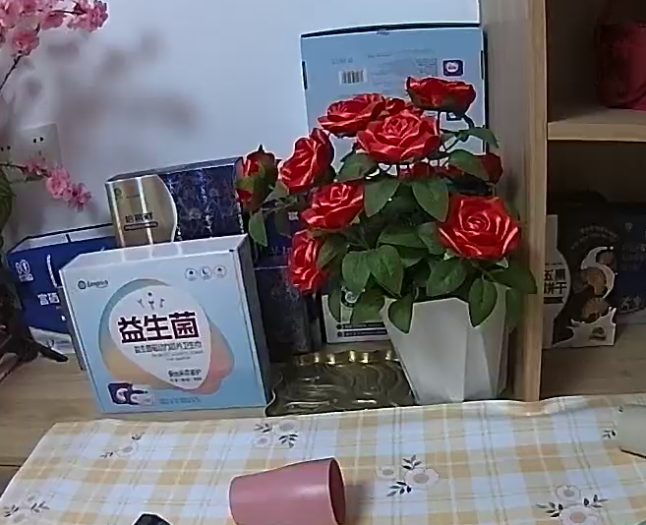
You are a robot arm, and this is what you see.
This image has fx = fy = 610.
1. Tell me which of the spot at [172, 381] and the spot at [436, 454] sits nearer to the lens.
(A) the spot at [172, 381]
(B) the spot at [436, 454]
(B)
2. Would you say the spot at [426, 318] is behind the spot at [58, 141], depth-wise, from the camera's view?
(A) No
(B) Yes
(A)
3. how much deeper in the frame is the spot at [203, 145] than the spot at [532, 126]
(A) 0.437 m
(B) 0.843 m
(A)
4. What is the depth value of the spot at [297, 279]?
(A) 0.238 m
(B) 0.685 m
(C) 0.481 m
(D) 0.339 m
(B)
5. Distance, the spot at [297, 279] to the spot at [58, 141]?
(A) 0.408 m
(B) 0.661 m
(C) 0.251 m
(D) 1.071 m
(B)
